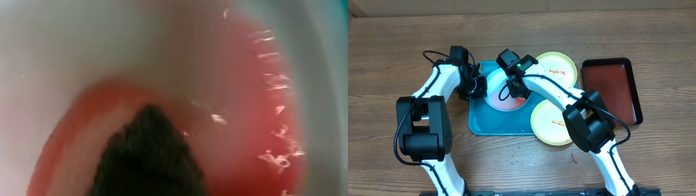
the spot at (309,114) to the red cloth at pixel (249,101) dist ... 2.0 cm.
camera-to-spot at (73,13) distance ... 9.1 cm.
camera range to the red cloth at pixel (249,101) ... 9.6 cm.
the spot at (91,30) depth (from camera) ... 9.2 cm.
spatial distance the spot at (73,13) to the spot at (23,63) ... 2.1 cm.
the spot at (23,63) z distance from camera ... 9.4 cm.
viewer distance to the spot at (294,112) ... 9.7 cm.
